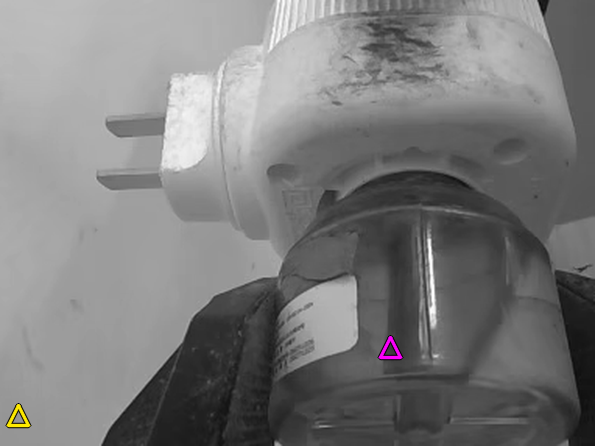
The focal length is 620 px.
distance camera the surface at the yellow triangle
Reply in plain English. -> The depth is 9.6in.
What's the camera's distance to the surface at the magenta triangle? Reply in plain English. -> 2.7in.
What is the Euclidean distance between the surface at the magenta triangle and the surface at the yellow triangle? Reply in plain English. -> 8.6in or so.
